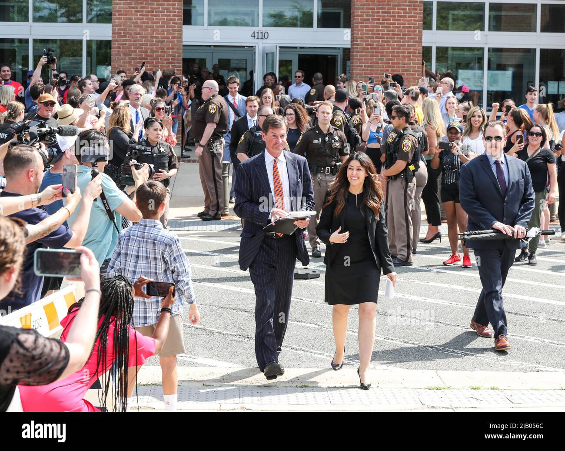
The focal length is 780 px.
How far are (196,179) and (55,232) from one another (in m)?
12.4

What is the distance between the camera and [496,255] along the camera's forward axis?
24.8ft

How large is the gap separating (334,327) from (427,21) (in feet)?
56.8

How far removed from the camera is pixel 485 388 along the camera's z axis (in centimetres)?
632

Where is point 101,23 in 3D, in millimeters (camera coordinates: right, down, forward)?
(-4930, -5492, 21266)

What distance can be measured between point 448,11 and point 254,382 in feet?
60.0

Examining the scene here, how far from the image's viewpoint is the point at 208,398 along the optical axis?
236 inches

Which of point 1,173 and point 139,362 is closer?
point 139,362

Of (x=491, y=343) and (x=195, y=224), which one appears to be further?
(x=195, y=224)

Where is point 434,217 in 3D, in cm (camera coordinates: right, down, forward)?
(247, -13, 1264)

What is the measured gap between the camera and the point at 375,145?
12.8m

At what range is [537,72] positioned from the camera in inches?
889

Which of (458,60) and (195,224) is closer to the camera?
(195,224)

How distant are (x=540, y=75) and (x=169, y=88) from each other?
10.9m

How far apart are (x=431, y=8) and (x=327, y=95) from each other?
28.8 ft

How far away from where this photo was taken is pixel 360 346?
21.1 feet

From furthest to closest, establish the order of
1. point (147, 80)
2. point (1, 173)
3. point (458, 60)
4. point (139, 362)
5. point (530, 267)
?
point (458, 60), point (147, 80), point (530, 267), point (1, 173), point (139, 362)

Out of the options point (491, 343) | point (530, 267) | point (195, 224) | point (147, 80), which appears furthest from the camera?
point (147, 80)

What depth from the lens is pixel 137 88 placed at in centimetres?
1280

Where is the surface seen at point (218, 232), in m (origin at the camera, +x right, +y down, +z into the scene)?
(-1.08, 0.12, 13.19)

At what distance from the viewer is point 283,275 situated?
6.80 m

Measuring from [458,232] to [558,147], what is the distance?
2198mm

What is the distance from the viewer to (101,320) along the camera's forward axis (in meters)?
4.30
